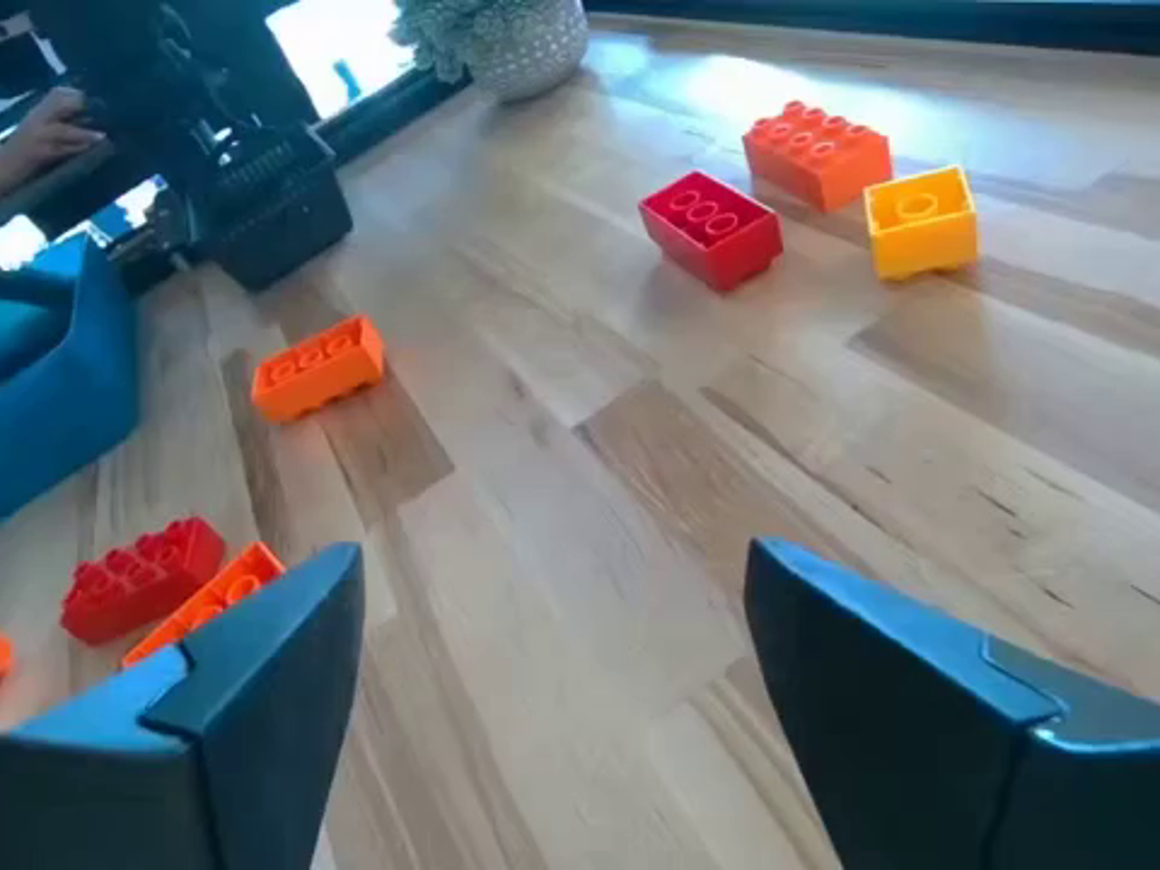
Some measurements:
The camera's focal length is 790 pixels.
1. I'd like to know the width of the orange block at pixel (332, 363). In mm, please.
33 mm.
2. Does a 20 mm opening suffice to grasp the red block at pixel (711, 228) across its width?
No.
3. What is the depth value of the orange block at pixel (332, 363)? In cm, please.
37.8 cm.
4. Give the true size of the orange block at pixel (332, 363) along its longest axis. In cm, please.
6.8 cm.
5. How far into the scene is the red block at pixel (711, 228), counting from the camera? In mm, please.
324 mm.
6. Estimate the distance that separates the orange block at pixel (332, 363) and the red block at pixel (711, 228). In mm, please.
183 mm.
